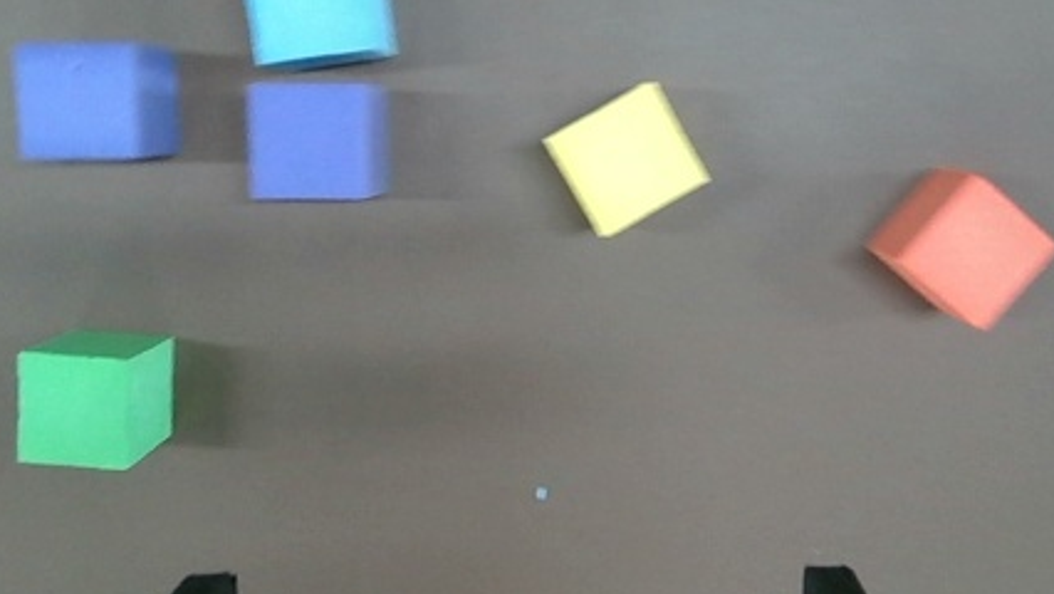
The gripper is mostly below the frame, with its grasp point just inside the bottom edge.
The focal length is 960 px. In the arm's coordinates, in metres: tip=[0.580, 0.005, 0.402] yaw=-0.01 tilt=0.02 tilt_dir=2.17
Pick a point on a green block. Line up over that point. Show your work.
Green block: pixel (92, 387)
Where the gripper would land: (569, 270)
Gap right in the image ~ -0.254 m
Gap up in the image ~ -0.052 m
Image right, in the arm's axes = (cos(yaw), sin(yaw)) = (cos(-0.01), sin(-0.01)) = (1.000, -0.010)
Image up, in the arm's axes = (-sin(yaw), cos(yaw)) = (0.010, 1.000)
Move = gap right * image right + gap up * image up = -0.254 * (1.000, -0.010) + (-0.052) * (0.010, 1.000) = (-0.255, -0.049) m
Target = tip + move = (0.580, 0.005) + (-0.255, -0.049) = (0.325, -0.044) m
Length of the move = sqrt((-0.255)**2 + (-0.049)**2) = 0.260 m
Lined up before moving (within 0.02 m)? 0.260 >= 0.02, so no
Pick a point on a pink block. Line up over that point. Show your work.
Pink block: pixel (961, 243)
Where the gripper would land: (569, 270)
Gap right in the image ~ 0.208 m
Gap up in the image ~ 0.020 m
Image right, in the arm's axes = (cos(yaw), sin(yaw)) = (cos(-0.01), sin(-0.01)) = (1.000, -0.010)
Image up, in the arm's axes = (-sin(yaw), cos(yaw)) = (0.010, 1.000)
Move = gap right * image right + gap up * image up = 0.208 * (1.000, -0.010) + 0.020 * (0.010, 1.000) = (0.208, 0.018) m
Target = tip + move = (0.580, 0.005) + (0.208, 0.018) = (0.788, 0.023) m
Length of the move = sqrt(0.208**2 + 0.018**2) = 0.209 m
Lined up before moving (within 0.02 m)? 0.209 >= 0.02, so no
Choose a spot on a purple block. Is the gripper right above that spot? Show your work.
Purple block: pixel (317, 134)
Where the gripper would land: (569, 270)
Gap right in the image ~ -0.129 m
Gap up in the image ~ 0.082 m
Image right, in the arm's axes = (cos(yaw), sin(yaw)) = (cos(-0.01), sin(-0.01)) = (1.000, -0.010)
Image up, in the arm's axes = (-sin(yaw), cos(yaw)) = (0.010, 1.000)
Move = gap right * image right + gap up * image up = -0.129 * (1.000, -0.010) + 0.082 * (0.010, 1.000) = (-0.128, 0.083) m
Target = tip + move = (0.580, 0.005) + (-0.128, 0.083) = (0.452, 0.088) m
Length of the move = sqrt((-0.128)**2 + 0.083**2) = 0.153 m
Lined up (within 0.02 m)? 0.153 >= 0.02, so no
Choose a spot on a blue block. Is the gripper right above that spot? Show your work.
Blue block: pixel (97, 102)
Where the gripper would land: (569, 270)
Gap right in the image ~ -0.242 m
Gap up in the image ~ 0.100 m
Image right, in the arm's axes = (cos(yaw), sin(yaw)) = (cos(-0.01), sin(-0.01)) = (1.000, -0.010)
Image up, in the arm's axes = (-sin(yaw), cos(yaw)) = (0.010, 1.000)
Move = gap right * image right + gap up * image up = -0.242 * (1.000, -0.010) + 0.100 * (0.010, 1.000) = (-0.241, 0.102) m
Target = tip + move = (0.580, 0.005) + (-0.241, 0.102) = (0.339, 0.107) m
Length of the move = sqrt((-0.241)**2 + 0.102**2) = 0.262 m
Lined up (within 0.02 m)? 0.262 >= 0.02, so no
